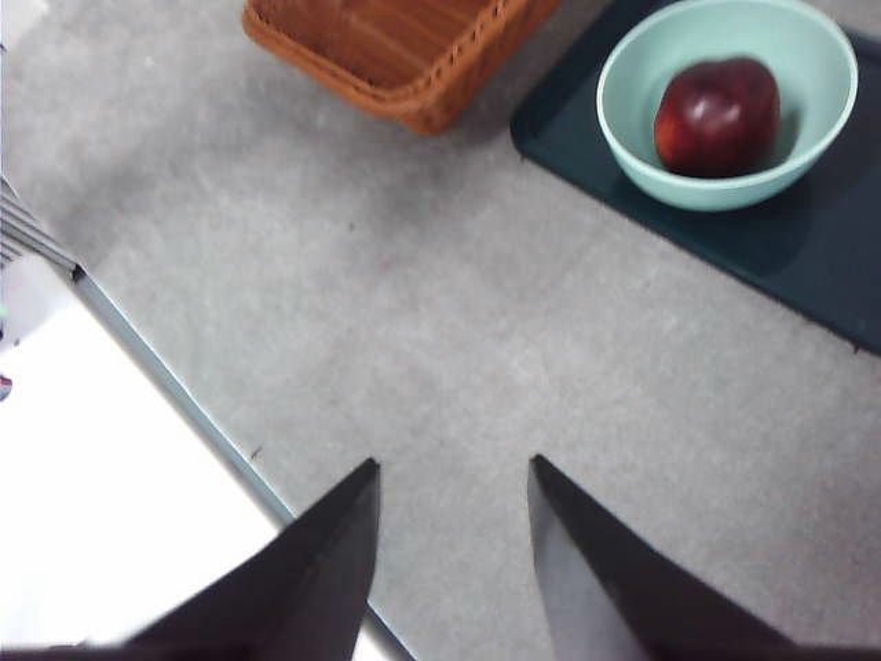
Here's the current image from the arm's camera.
Report the distance the teal bowl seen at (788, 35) lies ahead of the fingertips along the gripper's heading. Use centimeters. Round it. 26cm
is the teal bowl left of the jaws No
how far forward along the gripper's axis is the dark tray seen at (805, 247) relative to the finger tips
Use centimeters. Round it. 21cm
